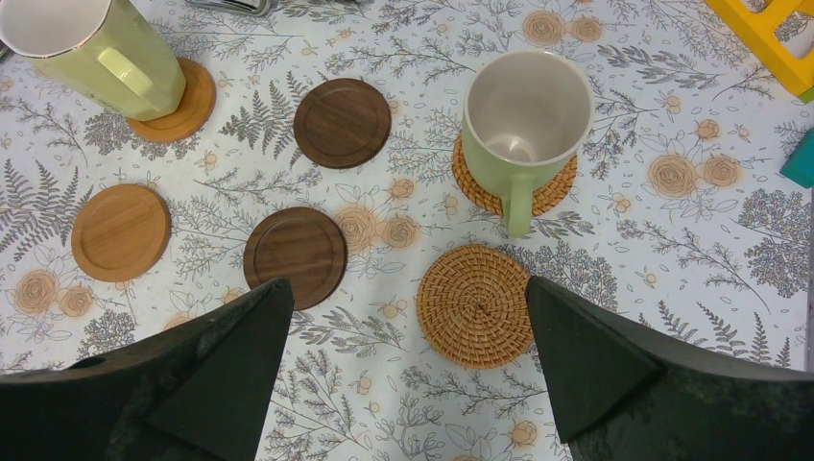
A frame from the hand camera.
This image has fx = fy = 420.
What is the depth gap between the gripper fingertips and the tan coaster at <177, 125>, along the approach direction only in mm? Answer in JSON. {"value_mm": 248}
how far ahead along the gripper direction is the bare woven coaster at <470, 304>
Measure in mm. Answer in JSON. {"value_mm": 90}
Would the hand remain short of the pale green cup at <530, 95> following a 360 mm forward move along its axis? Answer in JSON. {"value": false}
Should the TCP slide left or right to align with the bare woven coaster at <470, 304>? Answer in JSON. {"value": "right"}
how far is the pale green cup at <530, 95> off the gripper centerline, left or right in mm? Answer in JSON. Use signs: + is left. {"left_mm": -87}
